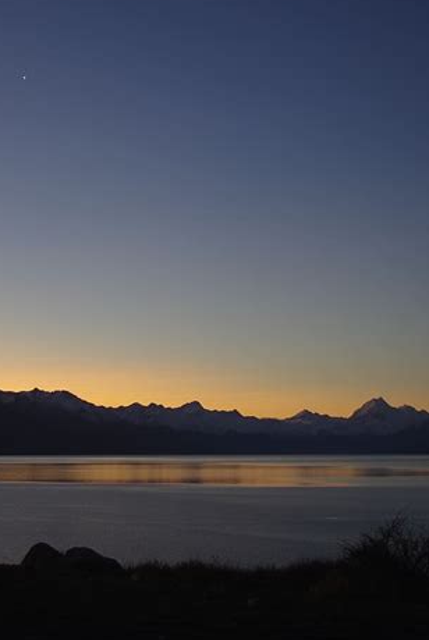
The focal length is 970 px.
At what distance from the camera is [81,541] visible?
54050mm

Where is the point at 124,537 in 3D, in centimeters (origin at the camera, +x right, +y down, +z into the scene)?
(-510, 1237, 5609)

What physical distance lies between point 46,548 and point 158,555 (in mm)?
19387

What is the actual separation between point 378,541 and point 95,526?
41220 millimetres

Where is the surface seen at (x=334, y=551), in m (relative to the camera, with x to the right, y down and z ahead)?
(5.58, 10.71, 45.48)

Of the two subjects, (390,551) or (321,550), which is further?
(321,550)

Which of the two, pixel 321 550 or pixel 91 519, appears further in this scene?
pixel 91 519

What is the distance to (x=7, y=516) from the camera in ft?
236

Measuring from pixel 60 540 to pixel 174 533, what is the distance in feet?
24.2

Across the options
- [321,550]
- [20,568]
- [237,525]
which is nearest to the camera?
[20,568]

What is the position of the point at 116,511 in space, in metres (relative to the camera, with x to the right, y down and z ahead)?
(-7.81, 15.22, 78.47)

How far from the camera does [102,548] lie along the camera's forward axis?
49986mm

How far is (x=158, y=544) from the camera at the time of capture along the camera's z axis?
52.4 m

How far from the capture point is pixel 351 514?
7258 centimetres

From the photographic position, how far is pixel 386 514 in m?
71.9

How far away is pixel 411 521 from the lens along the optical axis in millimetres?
61721

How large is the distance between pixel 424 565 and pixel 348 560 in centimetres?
192

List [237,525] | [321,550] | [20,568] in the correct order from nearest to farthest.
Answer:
[20,568]
[321,550]
[237,525]

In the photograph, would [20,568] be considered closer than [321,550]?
Yes

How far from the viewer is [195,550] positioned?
49.6m

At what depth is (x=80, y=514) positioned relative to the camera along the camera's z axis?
7499 centimetres

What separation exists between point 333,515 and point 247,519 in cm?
710

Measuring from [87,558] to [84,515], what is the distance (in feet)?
159
